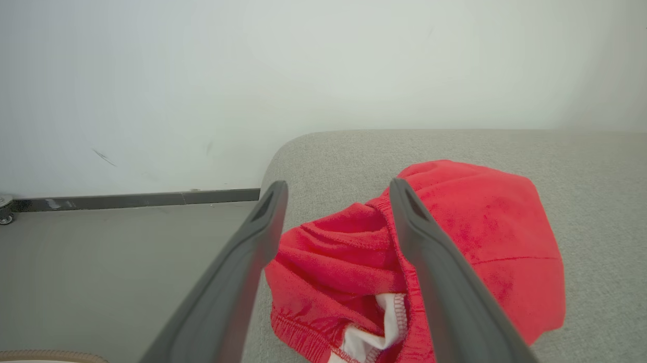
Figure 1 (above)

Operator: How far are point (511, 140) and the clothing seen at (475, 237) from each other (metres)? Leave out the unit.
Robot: 0.355
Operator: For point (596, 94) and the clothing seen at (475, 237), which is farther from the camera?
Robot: point (596, 94)
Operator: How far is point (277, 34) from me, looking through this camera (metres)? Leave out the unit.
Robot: 0.534
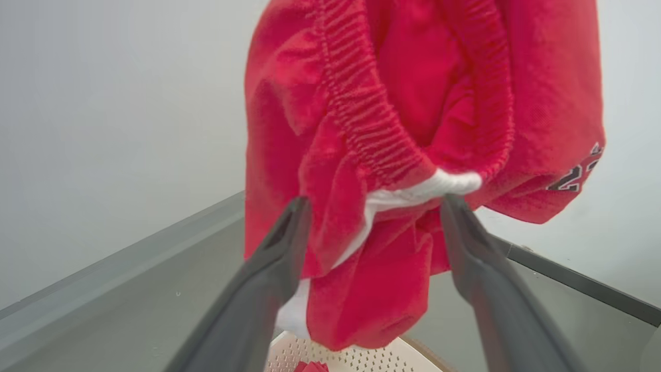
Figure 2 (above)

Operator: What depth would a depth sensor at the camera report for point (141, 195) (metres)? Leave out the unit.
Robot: 0.759
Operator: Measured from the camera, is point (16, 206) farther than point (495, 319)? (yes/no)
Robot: Yes.
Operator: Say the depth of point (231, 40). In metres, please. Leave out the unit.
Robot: 0.780
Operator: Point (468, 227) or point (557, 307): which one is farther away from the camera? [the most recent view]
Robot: point (557, 307)
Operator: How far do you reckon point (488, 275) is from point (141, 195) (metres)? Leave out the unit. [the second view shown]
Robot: 0.823
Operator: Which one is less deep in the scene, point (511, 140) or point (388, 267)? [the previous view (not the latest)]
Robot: point (388, 267)
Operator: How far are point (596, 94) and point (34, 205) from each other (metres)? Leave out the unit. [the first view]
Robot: 1.674
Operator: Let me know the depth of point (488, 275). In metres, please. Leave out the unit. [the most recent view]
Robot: 0.075
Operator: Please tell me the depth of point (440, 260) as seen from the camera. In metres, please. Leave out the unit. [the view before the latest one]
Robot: 0.072
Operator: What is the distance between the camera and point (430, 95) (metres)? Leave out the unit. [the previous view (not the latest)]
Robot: 0.667
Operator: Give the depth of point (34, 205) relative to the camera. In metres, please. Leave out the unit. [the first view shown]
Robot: 0.716
